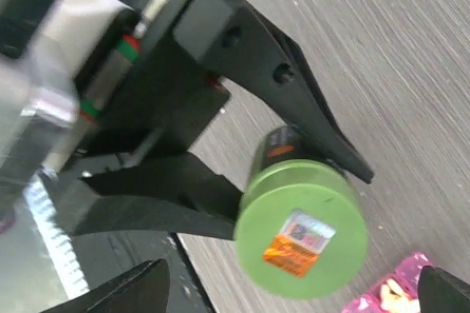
Exercise: find the lateral displacement from the fingertips to the green cylindrical bottle.
4 mm right
How far does the hand have to reach forward to get level with the green cylindrical bottle?
22 mm
